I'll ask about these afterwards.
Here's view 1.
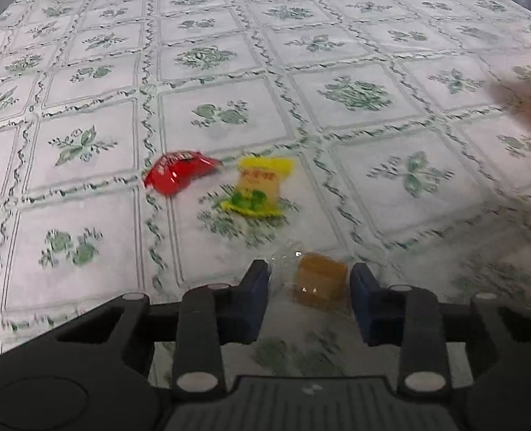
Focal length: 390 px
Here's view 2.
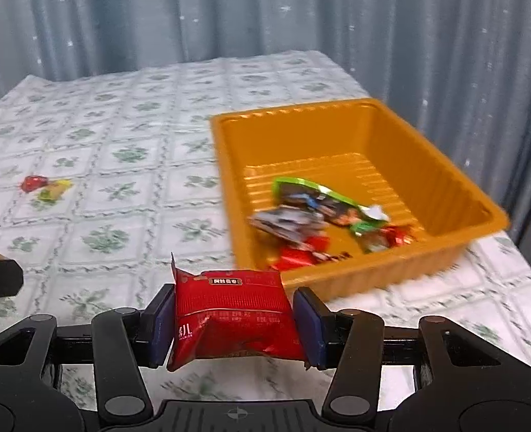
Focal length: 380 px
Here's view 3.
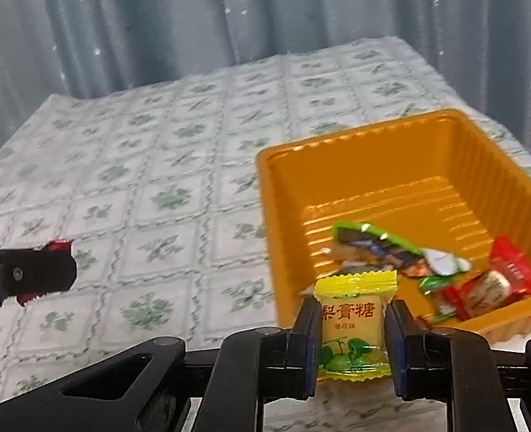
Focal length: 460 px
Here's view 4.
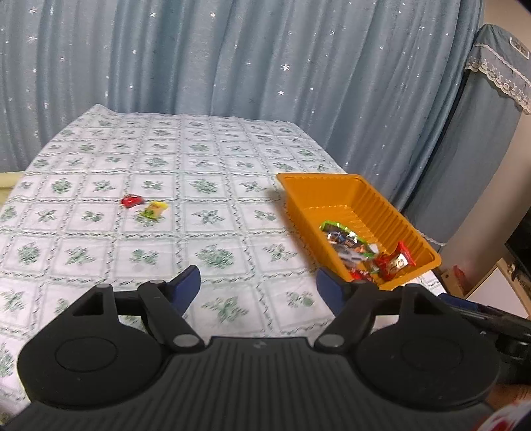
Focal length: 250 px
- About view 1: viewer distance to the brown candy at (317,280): 6.0 in
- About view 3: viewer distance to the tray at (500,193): 14.0 in
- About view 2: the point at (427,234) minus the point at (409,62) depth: -23.8 in
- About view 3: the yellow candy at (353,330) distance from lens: 5.2 in
